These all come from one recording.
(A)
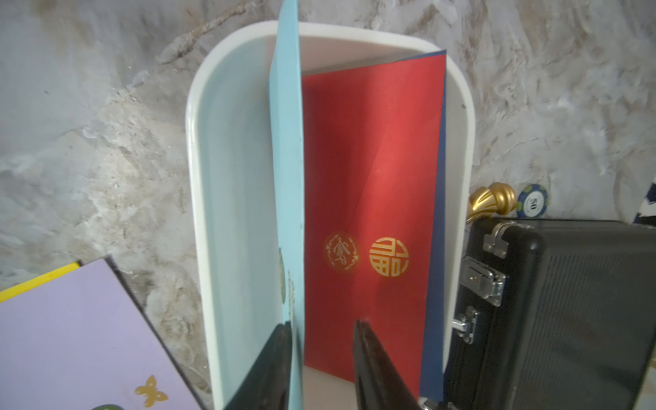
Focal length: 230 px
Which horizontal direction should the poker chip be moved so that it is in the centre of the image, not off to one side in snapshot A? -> left
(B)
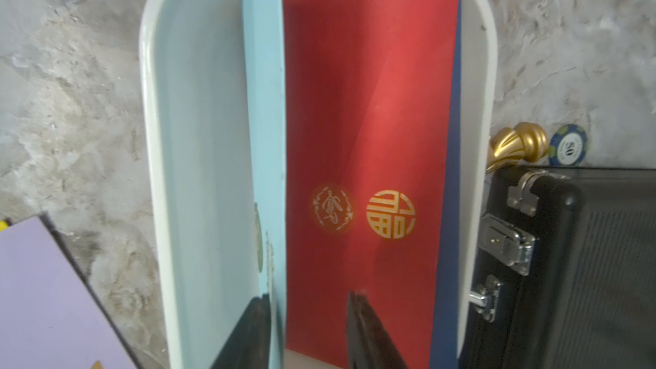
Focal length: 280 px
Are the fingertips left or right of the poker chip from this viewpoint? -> left
